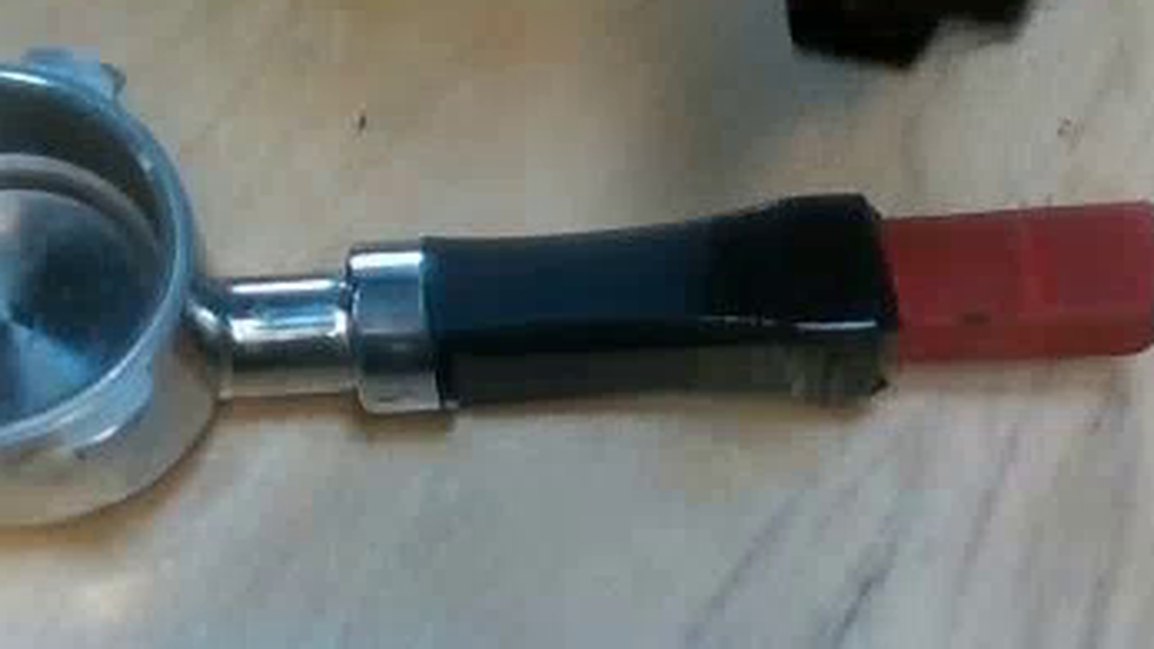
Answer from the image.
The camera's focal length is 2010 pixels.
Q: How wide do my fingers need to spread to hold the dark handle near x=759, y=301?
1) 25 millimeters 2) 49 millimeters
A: 1)
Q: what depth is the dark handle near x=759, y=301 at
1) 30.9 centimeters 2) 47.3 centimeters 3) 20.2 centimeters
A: 1)
